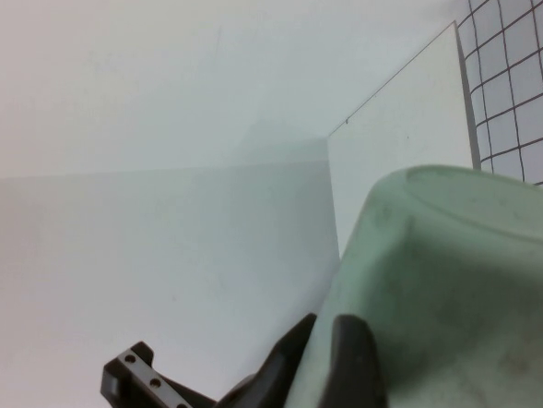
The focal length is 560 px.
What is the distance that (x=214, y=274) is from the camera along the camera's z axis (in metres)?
1.211

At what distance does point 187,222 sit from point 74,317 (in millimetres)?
295

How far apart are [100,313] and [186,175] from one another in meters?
0.337

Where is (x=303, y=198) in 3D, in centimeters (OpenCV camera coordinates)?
(7.4, -1.2, 126.9)

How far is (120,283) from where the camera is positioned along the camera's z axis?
1153mm

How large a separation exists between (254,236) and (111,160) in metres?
0.352

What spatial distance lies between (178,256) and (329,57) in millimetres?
601

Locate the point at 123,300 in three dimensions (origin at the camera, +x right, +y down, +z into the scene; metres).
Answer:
(-0.307, 0.200, 1.151)

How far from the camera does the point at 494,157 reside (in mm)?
582

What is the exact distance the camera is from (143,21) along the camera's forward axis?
607 mm

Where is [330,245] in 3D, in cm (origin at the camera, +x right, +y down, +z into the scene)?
(13.5, 9.4, 127.0)

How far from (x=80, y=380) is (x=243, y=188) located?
0.515 m

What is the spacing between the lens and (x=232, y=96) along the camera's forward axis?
2.807 feet

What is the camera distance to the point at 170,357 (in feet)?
3.832

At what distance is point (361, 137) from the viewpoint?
994 millimetres

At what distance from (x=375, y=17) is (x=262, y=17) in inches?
5.40

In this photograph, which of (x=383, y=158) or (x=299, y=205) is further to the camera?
(x=299, y=205)

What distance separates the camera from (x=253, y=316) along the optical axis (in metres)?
1.226

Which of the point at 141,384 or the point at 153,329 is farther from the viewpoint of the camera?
the point at 153,329

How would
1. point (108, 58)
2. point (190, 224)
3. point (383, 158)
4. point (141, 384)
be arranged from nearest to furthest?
1. point (141, 384)
2. point (108, 58)
3. point (383, 158)
4. point (190, 224)

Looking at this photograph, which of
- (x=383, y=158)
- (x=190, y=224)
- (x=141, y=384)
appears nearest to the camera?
(x=141, y=384)

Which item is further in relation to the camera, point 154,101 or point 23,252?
point 23,252

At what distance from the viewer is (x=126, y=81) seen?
75.6 centimetres
